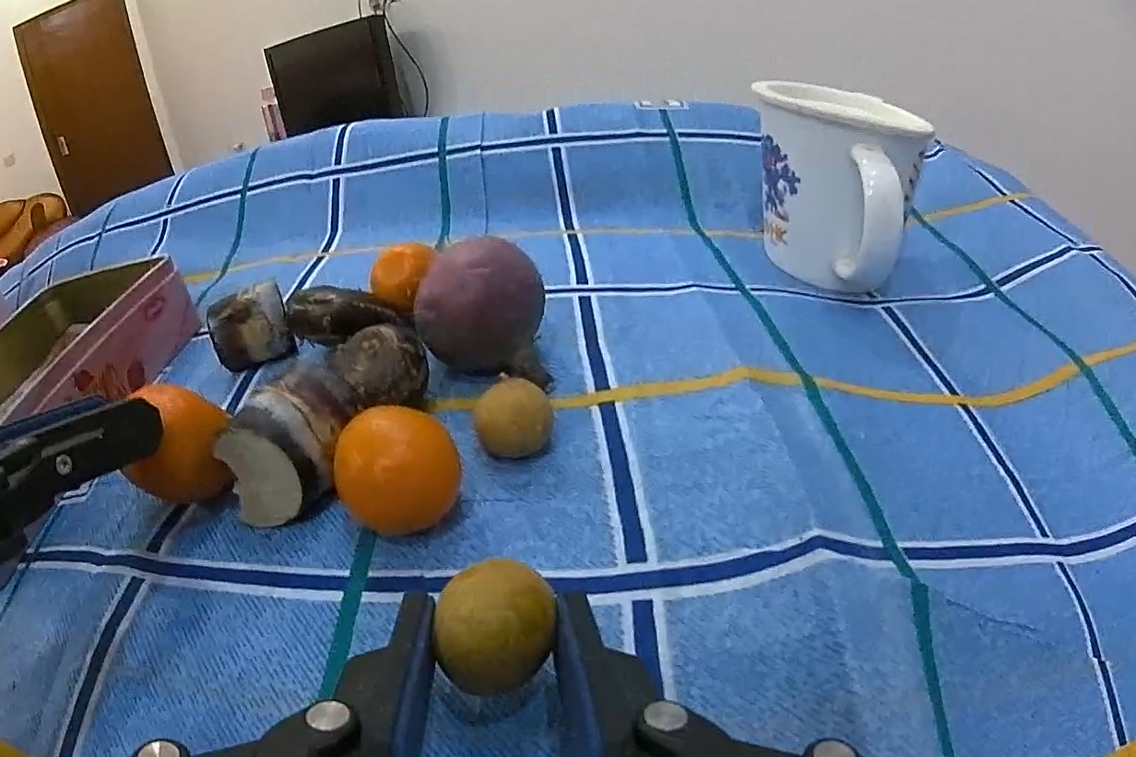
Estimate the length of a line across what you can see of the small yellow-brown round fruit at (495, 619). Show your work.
Physical span ≈ 2.8 cm
Edge pixels: (495, 559), (495, 695)
Span in the image = 695 - 559 = 136 px
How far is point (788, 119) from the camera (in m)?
0.198
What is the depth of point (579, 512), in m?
0.162
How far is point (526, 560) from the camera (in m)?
0.153
